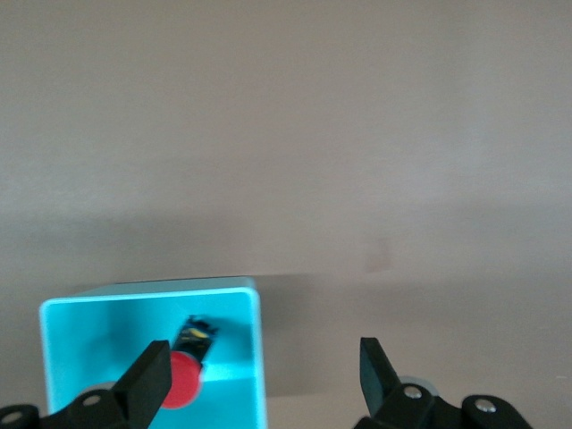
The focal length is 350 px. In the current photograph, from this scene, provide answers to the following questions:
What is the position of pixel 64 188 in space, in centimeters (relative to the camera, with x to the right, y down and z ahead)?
(-18.8, -2.5, 28.8)

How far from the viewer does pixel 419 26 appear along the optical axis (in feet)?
0.965

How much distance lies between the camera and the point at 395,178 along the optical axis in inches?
11.83

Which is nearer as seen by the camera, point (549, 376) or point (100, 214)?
point (100, 214)

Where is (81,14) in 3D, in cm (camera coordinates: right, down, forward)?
(-16.9, -16.7, 28.1)

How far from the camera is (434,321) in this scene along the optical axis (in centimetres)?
30.9

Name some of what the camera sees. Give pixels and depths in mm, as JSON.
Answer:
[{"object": "red button", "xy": [184, 376], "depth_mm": 217}, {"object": "cyan box", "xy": [134, 308], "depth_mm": 294}]

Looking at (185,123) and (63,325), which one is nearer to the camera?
(63,325)

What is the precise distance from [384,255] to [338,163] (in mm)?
90

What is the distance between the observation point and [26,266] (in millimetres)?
289

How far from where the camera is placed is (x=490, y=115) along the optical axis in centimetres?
30.1

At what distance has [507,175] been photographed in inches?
12.01

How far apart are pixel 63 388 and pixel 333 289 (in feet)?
0.699

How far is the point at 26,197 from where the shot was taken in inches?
11.28

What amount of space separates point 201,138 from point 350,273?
0.566 ft

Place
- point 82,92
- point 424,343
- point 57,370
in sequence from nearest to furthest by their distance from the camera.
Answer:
point 57,370 → point 82,92 → point 424,343

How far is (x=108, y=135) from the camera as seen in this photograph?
0.942 feet

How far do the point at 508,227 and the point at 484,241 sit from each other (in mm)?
26
